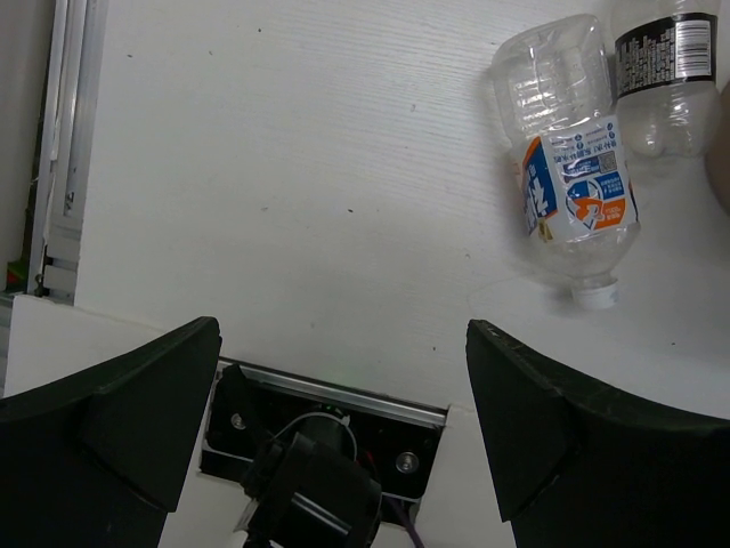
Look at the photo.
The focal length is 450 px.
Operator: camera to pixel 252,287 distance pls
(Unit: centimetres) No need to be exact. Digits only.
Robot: 38
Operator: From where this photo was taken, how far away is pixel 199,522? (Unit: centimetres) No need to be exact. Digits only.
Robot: 42
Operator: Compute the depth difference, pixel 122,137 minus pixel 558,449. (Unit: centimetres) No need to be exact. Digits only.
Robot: 29
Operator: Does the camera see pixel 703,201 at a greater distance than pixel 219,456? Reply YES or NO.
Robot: NO
